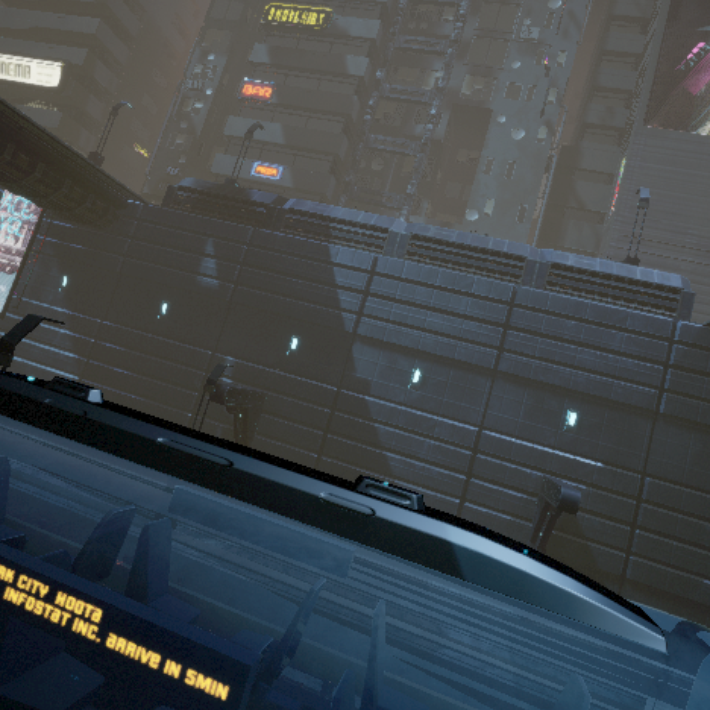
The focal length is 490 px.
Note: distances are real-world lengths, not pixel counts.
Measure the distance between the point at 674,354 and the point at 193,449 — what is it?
19.3 metres

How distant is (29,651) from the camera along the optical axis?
3262 mm

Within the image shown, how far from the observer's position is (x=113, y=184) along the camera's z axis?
22.8 m

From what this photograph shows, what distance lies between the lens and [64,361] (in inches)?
923

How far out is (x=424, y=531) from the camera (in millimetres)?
3177

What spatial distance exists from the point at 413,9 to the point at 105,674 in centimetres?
4420

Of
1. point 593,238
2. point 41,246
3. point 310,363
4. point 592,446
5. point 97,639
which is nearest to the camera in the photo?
point 97,639

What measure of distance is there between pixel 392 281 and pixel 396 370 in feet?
12.5

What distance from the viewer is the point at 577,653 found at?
15541 mm

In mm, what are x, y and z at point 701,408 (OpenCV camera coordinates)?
(12661, 1926, 17230)

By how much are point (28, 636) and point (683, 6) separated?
6691 cm

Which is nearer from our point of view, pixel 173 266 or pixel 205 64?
pixel 173 266

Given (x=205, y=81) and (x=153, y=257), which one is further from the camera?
(x=205, y=81)

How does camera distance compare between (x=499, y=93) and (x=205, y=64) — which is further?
(x=205, y=64)

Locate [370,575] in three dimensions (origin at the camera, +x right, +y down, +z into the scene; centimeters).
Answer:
(61, 766, 1733)

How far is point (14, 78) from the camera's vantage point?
42.3m

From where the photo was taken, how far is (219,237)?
2267 centimetres

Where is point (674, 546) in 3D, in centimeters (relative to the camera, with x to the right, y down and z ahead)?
(1125, 670, 1688)

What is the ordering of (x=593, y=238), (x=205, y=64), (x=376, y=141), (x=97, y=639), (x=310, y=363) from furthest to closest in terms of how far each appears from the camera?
(x=205, y=64) → (x=376, y=141) → (x=593, y=238) → (x=310, y=363) → (x=97, y=639)

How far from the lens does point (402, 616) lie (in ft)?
48.4

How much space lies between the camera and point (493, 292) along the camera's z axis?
19.5m

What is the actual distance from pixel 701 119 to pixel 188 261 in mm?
53252

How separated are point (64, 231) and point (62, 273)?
214 centimetres
